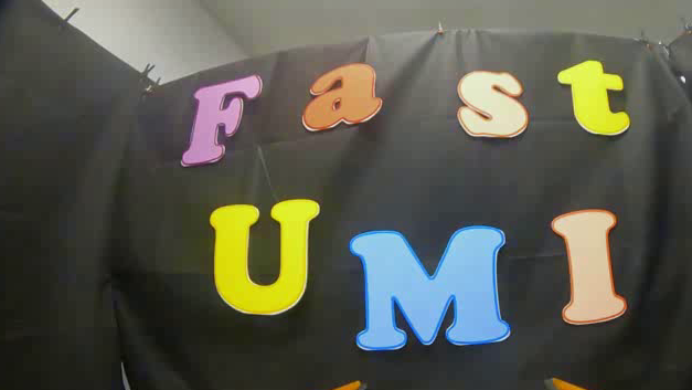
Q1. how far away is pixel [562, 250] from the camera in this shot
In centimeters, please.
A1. 65.8 cm

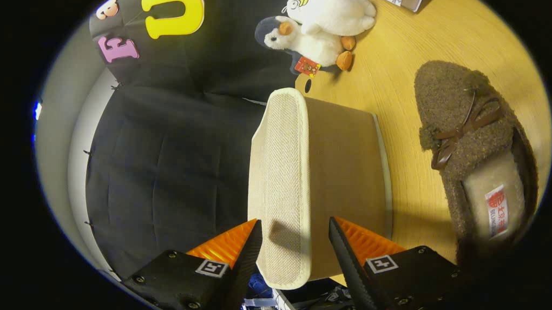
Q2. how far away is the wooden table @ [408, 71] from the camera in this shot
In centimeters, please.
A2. 17.3 cm

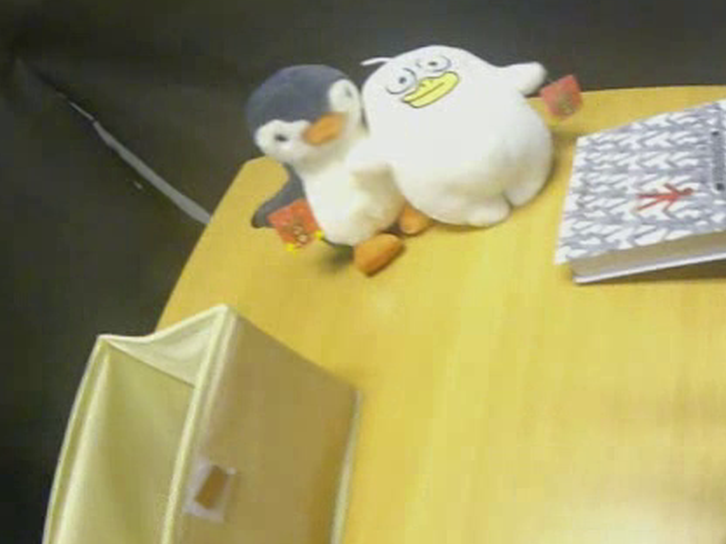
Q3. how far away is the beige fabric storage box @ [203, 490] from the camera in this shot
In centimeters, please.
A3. 33.5 cm

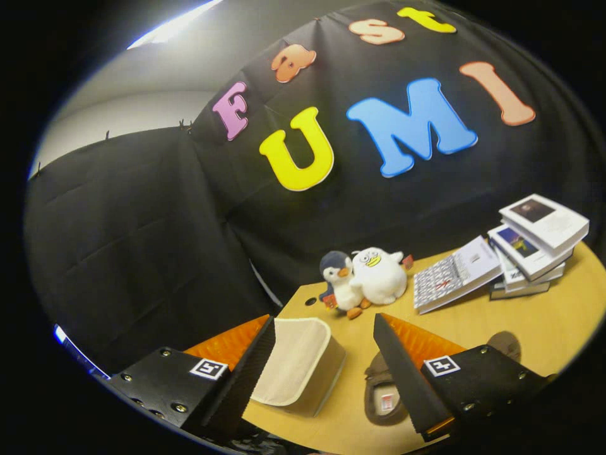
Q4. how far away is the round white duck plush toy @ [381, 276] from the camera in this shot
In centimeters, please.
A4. 55.1 cm

